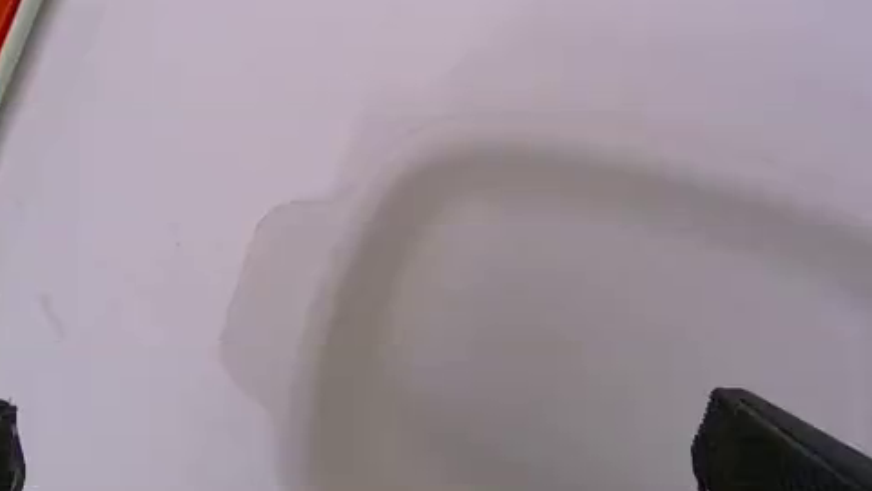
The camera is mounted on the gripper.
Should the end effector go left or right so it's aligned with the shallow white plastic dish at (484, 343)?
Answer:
Right.
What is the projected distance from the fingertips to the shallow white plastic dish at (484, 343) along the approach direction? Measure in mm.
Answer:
117 millimetres.
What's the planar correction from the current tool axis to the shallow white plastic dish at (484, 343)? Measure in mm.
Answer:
Right: 40 millimetres; down: 80 millimetres.
